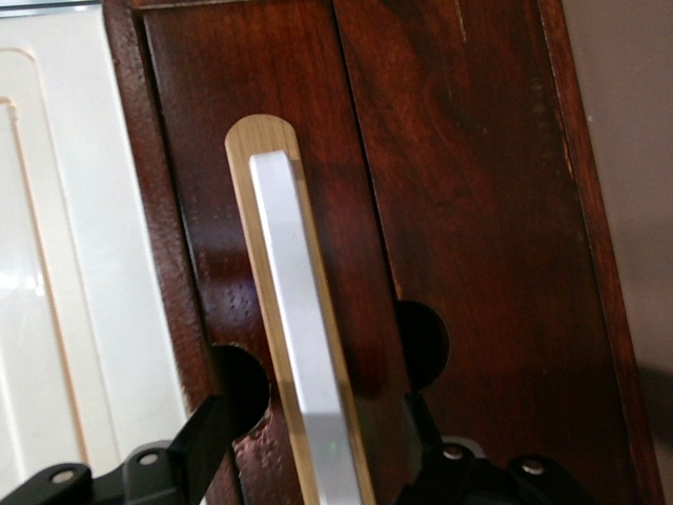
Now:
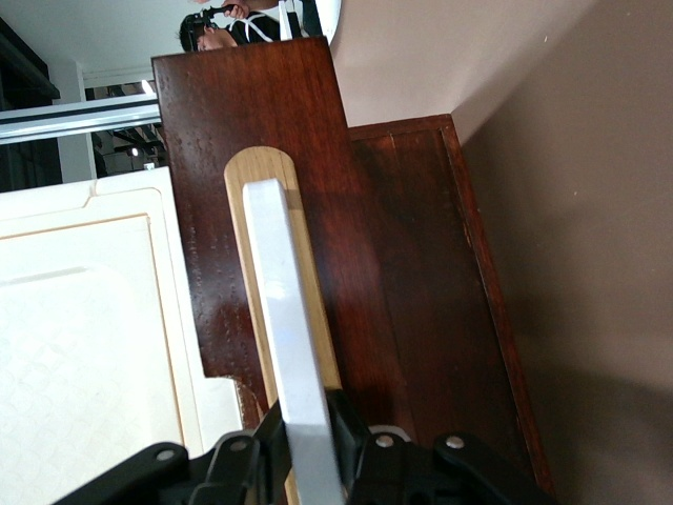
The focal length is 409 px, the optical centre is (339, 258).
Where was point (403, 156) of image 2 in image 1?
[471, 20]
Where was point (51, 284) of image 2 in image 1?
out of view
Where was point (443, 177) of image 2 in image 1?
[533, 60]
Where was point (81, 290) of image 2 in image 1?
out of view
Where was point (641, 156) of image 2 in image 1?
out of view
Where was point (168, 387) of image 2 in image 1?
[64, 415]
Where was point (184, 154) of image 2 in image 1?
moved
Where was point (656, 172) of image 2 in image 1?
out of view
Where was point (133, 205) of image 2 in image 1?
out of view
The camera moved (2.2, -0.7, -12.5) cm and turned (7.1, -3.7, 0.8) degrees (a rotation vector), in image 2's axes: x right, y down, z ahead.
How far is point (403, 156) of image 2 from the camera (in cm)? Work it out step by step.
Same point in image 1: (471, 20)
Lens distortion: small
With the camera's turn undone = (471, 20) rotated by (-7.1, 3.7, -0.8) degrees = (489, 77)
Parallax in x = 489 - 403 = 86 px
Pixels from centre = 489 - 339 = 150 px
Depth = (focal length · move right - pixels from centre · move ahead) / parallax = (409 · 2.2 - 150 · (-12.5)) / 86 = (899.8 - (-1875)) / 86 = 2774.8 / 86 = 32.3 cm
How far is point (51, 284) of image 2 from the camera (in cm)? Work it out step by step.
Same point in image 1: out of view, so can't triangulate
Depth by eye ≈ 28.3 cm
